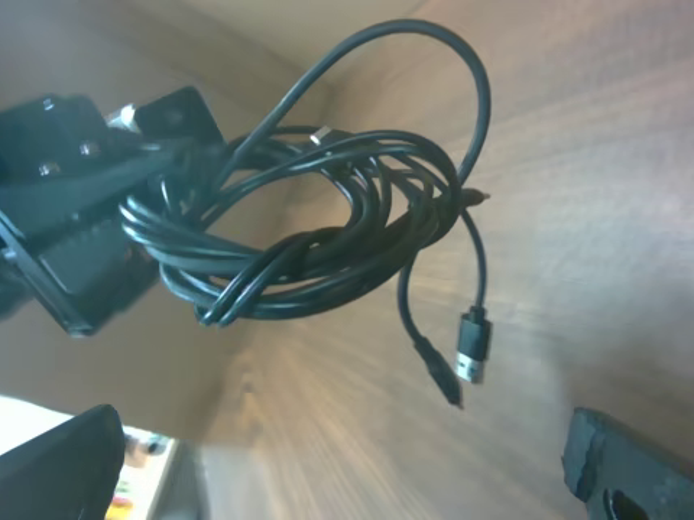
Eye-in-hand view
* **estimated depth of the spot at column 674, row 210 (inches):** 8.3
* **camera range to the spot at column 668, row 227 (inches):** 8.3
* **the spot at column 6, row 87/the spot at column 151, row 159 closer to camera:** spot at column 151, row 159
* **further back: the spot at column 100, row 182 or the spot at column 540, row 191:** spot at column 540, row 191
